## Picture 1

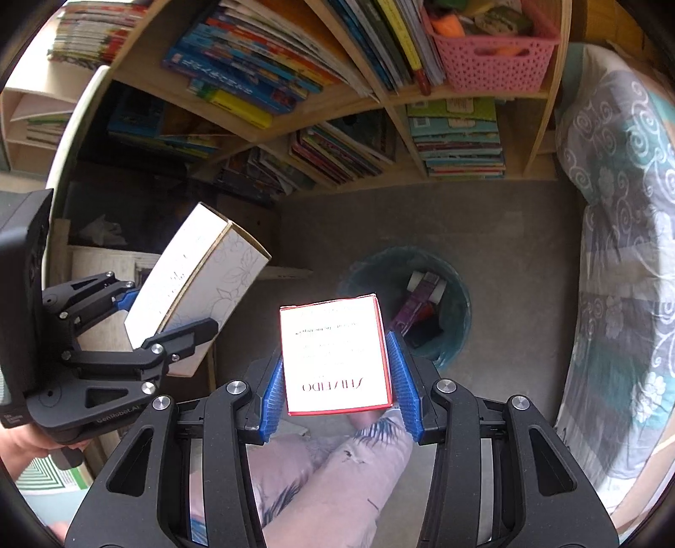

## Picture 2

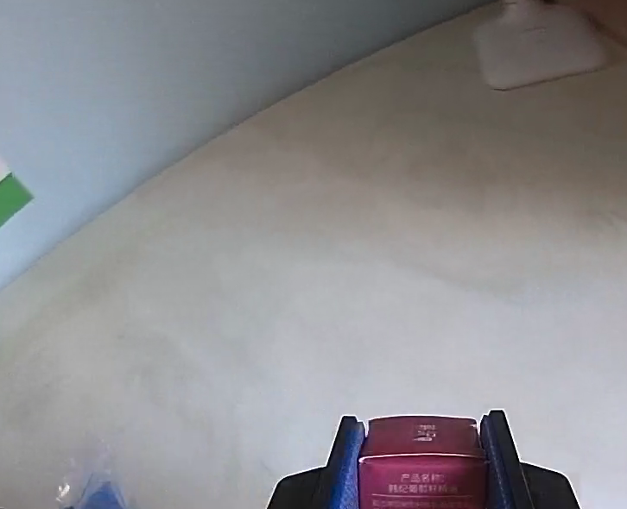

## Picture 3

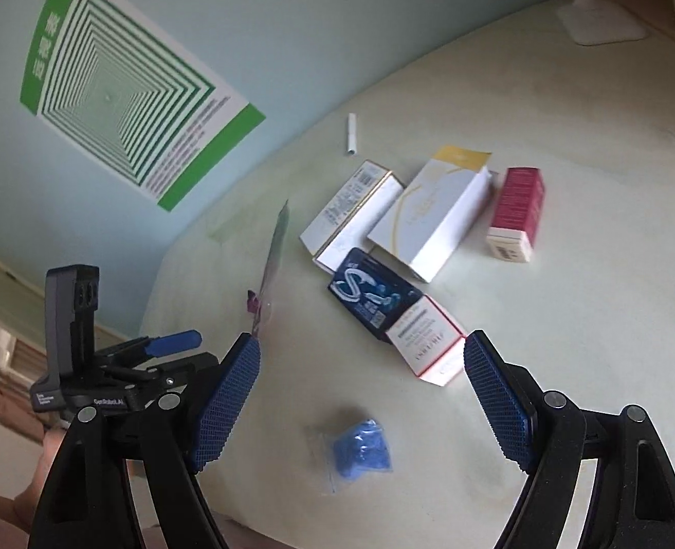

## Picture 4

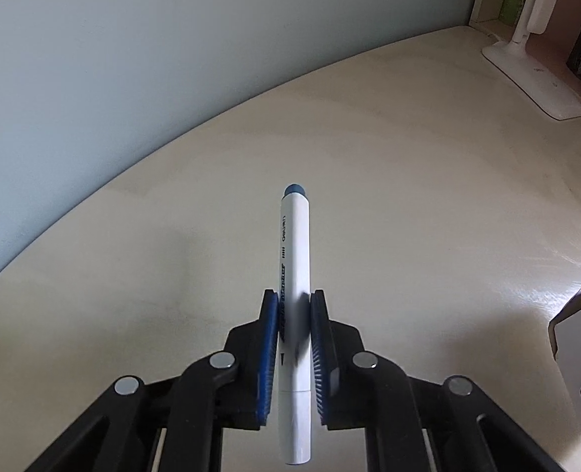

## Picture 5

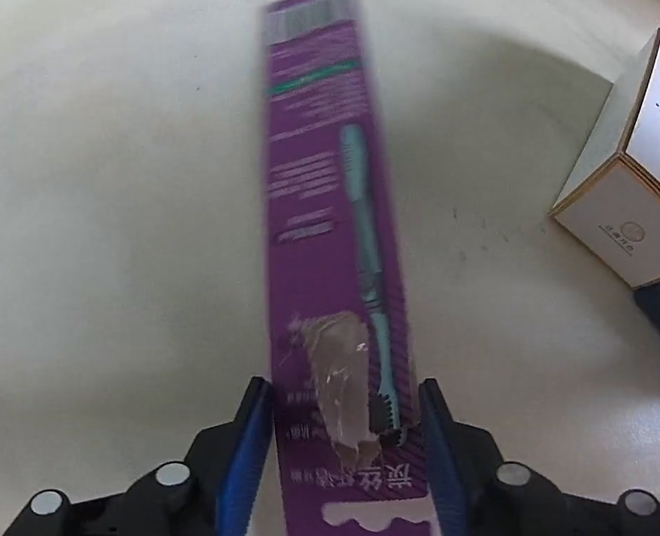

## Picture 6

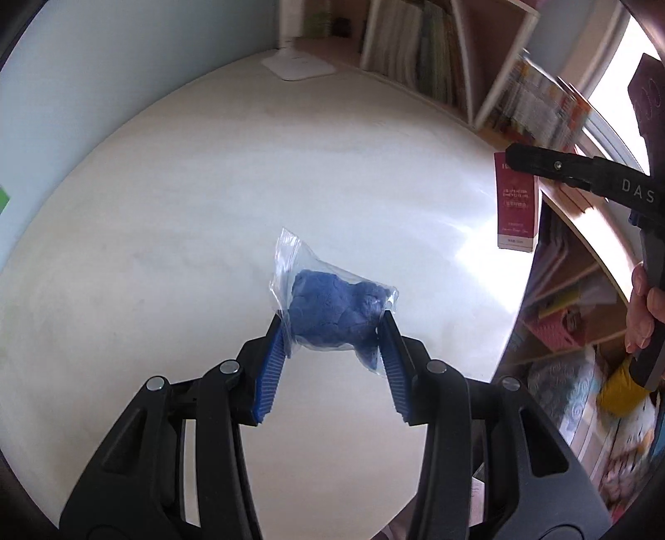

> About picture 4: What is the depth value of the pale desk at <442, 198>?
Somewhere near 178 mm.
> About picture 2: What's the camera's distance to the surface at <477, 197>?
The surface at <477, 197> sits about 357 mm away.
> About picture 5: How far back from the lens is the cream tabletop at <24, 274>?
Roughly 122 mm.
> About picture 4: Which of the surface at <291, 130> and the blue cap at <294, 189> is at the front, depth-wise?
The blue cap at <294, 189> is closer.
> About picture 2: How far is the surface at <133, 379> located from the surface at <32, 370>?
Roughly 194 mm.
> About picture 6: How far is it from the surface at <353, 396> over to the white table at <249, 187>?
Looks like 228 mm.
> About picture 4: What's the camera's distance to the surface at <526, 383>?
Approximately 120 mm.
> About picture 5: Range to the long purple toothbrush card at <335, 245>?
Around 116 mm.
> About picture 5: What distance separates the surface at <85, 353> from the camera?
About 116 mm.
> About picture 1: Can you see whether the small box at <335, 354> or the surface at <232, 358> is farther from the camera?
The surface at <232, 358> is the more distant one.
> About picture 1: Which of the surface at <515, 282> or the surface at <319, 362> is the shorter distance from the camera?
The surface at <319, 362> is in front.
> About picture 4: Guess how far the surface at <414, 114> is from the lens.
That's 217 mm.
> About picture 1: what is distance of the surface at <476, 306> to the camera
Estimated at 600 mm.
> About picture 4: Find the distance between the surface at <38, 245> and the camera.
I'd say 162 mm.
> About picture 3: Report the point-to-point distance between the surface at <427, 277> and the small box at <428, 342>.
roughly 74 mm
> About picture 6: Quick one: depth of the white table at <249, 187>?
Maybe 260 mm.
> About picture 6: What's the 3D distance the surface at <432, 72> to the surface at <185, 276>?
Around 554 mm, point to point.
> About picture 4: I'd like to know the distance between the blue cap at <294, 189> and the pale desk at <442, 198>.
It comes to 104 mm.
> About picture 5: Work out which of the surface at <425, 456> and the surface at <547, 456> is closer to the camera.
The surface at <425, 456> is nearer the lens.
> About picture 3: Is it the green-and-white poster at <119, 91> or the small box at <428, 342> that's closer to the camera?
That's the small box.
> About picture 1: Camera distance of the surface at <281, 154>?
It's roughly 552 mm from the lens.
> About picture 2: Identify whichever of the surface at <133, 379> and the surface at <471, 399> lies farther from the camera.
Looks like the surface at <133, 379>.
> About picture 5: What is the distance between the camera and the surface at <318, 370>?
It's about 106 mm away.
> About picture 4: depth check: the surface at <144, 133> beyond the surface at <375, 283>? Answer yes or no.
Yes.
